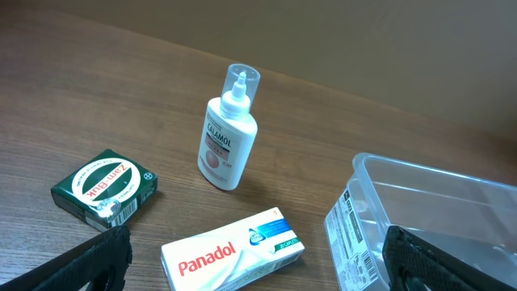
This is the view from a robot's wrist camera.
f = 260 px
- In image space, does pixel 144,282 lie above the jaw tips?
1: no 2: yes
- 1
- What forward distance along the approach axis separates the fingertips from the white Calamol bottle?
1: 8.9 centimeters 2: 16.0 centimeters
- 2
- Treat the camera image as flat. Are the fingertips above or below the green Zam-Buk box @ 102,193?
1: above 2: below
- 2
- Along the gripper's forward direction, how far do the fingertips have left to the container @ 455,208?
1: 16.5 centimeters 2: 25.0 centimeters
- 1
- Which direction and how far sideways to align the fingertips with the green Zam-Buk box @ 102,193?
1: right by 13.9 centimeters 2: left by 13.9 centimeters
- 2
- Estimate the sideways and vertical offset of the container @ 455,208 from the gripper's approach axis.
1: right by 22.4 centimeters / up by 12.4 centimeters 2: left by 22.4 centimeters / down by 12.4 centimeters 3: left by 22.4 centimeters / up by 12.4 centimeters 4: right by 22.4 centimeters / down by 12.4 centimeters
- 4
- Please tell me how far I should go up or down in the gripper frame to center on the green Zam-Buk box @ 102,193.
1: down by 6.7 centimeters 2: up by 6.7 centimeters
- 1
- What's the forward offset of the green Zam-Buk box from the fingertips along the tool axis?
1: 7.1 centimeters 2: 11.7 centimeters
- 2
